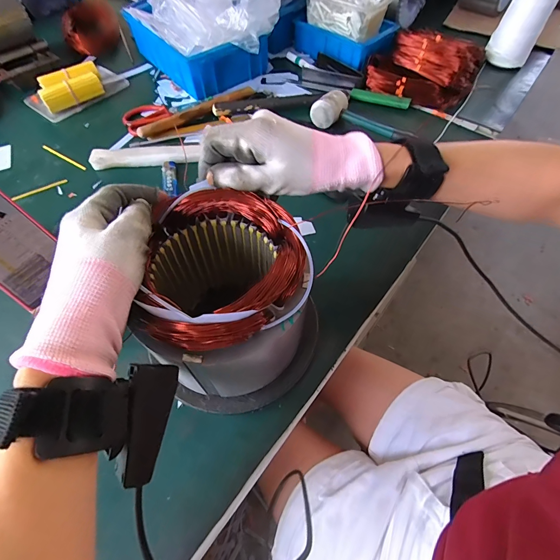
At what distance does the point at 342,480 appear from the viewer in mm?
450

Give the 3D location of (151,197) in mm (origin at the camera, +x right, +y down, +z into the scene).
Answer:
(-106, -67, 266)

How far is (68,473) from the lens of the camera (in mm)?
154

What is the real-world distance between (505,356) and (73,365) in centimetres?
131.2

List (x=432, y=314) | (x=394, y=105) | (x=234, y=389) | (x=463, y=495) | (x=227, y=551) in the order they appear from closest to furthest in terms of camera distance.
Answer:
(x=234, y=389) < (x=463, y=495) < (x=394, y=105) < (x=227, y=551) < (x=432, y=314)

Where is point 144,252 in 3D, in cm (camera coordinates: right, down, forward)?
(-9.1, -1.8, 21.6)

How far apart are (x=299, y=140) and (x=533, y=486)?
31.4 cm

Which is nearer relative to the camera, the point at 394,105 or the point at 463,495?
the point at 463,495

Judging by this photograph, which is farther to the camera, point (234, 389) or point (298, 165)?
point (234, 389)

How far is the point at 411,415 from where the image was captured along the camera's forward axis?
0.481 m

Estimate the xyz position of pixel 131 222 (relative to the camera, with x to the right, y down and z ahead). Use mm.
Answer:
(-100, -38, 218)

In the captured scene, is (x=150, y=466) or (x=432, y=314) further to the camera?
(x=432, y=314)

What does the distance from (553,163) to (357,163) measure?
0.563 feet

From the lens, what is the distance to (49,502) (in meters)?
0.142

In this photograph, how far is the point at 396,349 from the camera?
1153mm

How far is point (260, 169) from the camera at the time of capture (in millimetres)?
263

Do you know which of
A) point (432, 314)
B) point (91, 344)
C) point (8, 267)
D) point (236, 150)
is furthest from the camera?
point (432, 314)

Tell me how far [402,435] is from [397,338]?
0.722 m

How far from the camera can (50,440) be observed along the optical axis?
147mm

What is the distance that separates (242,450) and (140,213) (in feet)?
0.815

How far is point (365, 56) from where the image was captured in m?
0.626

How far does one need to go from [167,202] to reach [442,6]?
107.4 centimetres

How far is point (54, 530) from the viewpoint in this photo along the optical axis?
14.1 centimetres
